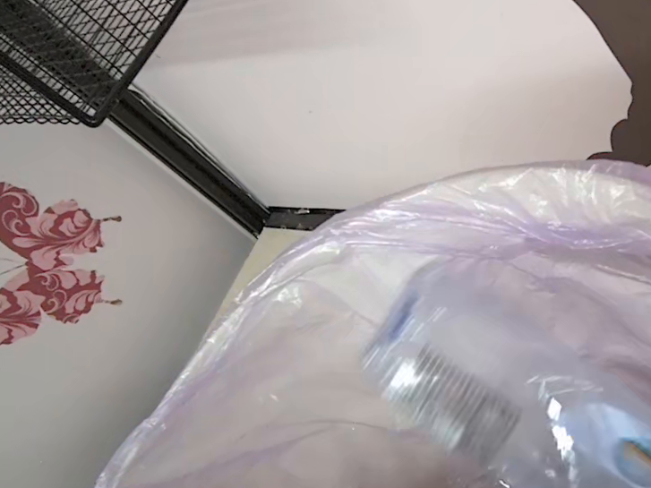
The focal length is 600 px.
- Quick one: depth of the surface at (194, 391)?
Options: 10.1 inches | 15.3 inches | 6.7 inches | 4.4 inches
- 10.1 inches
- Distance of the surface at (312, 89) from the lens?
Options: 7.2 inches | 4.0 inches | 23.8 inches | 13.1 inches
- 23.8 inches
- Find the depth of the surface at (382, 209).
Options: 8.0 inches | 5.7 inches
- 8.0 inches
- Can you tell how far the surface at (152, 336) is from the camera?
Options: 32.7 inches | 14.9 inches
- 32.7 inches
- The surface at (595, 175) or the surface at (359, 331), which one's closer?
Options: the surface at (359, 331) | the surface at (595, 175)
- the surface at (595, 175)
